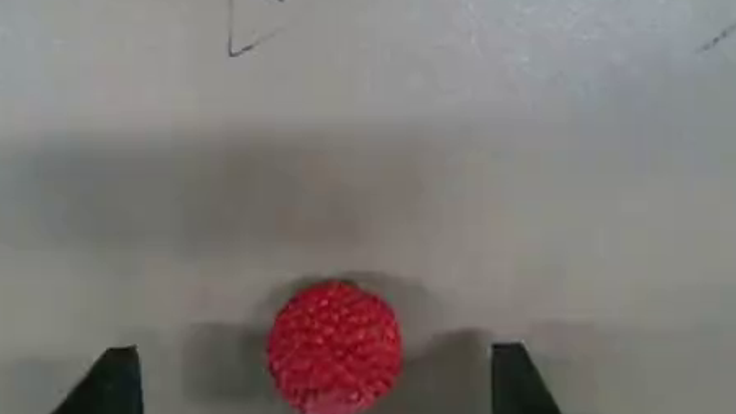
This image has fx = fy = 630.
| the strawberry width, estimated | 3.2 centimetres |
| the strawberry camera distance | 14.2 centimetres |
